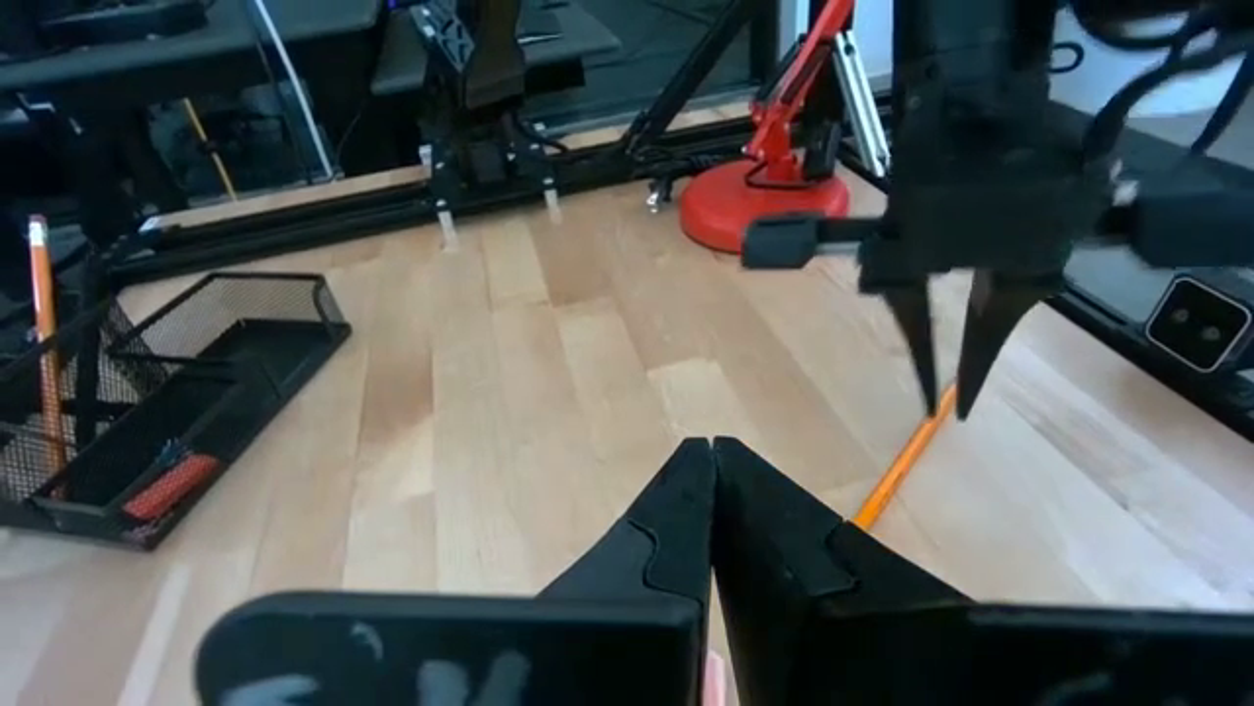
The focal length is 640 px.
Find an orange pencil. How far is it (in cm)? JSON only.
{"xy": [36, 232], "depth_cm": 36.9}
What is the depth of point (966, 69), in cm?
22.8
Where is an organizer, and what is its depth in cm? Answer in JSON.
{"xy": [171, 385], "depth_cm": 40.0}
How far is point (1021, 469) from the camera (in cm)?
32.7
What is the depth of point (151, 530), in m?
0.343
